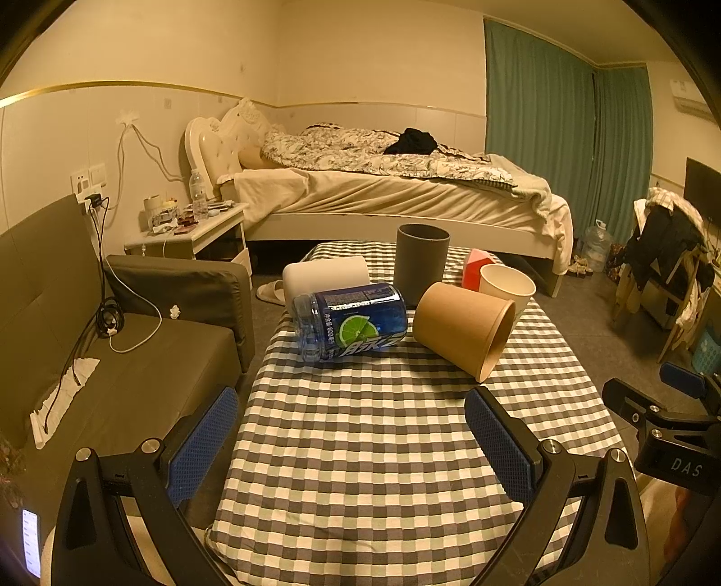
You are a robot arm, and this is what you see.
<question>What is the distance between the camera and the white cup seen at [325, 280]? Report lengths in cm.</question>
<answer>31.7 centimeters.</answer>
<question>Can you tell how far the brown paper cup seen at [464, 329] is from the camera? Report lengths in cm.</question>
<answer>23.9 centimeters.</answer>
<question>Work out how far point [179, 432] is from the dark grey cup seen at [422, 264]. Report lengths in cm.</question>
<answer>32.0 centimeters.</answer>
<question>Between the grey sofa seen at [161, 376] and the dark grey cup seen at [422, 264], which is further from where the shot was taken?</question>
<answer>The grey sofa.</answer>
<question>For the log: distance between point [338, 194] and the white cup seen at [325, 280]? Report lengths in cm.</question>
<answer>105.5 centimeters.</answer>
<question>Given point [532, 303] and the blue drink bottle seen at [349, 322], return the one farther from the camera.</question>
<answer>Point [532, 303].</answer>
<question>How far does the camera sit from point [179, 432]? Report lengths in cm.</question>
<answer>7.0 centimeters.</answer>
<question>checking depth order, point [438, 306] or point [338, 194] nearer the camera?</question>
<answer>Point [438, 306].</answer>
